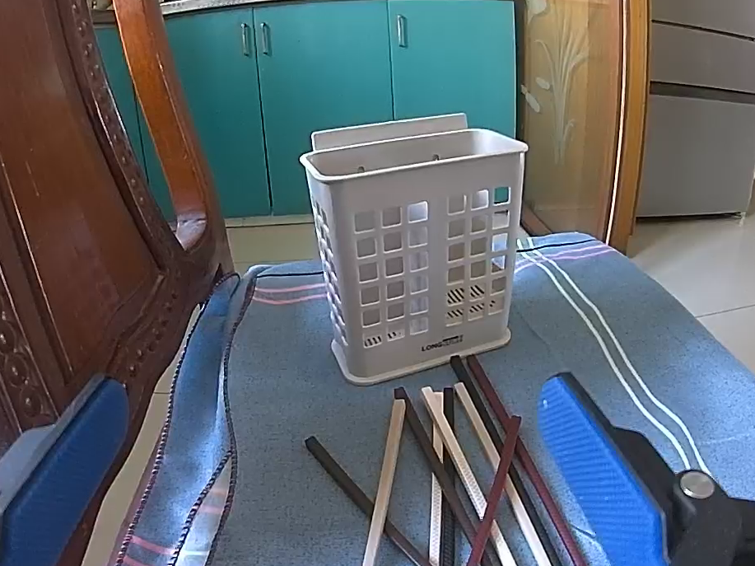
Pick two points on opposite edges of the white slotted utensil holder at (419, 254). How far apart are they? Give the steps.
True size: about 18.0 cm
Opposite edges: (407, 120), (448, 359)
Size in pixels = sqrt((448 - 407)^2 + (359 - 120)^2) = 242 px
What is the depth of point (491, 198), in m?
0.32
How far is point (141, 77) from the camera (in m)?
0.36
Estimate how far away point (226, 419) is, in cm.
30.8
